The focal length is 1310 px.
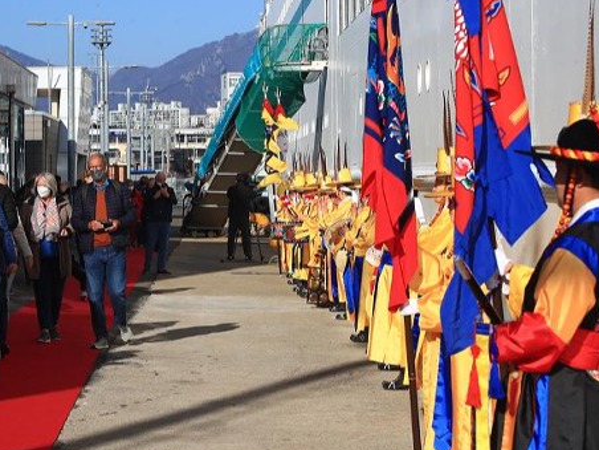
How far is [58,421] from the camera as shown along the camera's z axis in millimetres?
9556

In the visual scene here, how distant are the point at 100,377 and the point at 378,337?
2.50 meters

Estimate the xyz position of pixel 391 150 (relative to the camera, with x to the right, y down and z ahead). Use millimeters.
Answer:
(558, -450, 7979)

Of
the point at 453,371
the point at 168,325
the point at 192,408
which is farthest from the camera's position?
the point at 168,325

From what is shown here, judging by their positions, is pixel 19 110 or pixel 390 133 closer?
pixel 390 133

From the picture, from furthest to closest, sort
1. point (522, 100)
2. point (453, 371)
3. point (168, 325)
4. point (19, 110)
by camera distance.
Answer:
1. point (19, 110)
2. point (168, 325)
3. point (453, 371)
4. point (522, 100)

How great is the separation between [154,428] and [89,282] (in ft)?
12.8

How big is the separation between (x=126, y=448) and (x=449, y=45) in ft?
25.1

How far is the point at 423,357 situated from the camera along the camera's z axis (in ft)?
29.6

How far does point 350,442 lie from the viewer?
9014 millimetres

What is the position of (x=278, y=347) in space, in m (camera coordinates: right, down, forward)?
(-0.22, 1.30, 13.97)

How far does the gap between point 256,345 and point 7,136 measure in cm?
2526

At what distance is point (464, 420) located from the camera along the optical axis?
7.59 m

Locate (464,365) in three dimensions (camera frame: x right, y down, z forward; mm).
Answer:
(955, 814, 7655)

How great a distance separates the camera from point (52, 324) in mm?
13900

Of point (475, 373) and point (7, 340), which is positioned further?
point (7, 340)

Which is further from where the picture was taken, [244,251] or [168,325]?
[244,251]

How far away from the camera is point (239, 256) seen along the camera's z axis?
30.4 metres

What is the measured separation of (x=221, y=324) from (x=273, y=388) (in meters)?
4.92

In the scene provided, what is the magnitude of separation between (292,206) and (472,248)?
16960 millimetres

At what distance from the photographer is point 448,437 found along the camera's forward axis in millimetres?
8024

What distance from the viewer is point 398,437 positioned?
919cm

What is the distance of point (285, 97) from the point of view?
34016 mm
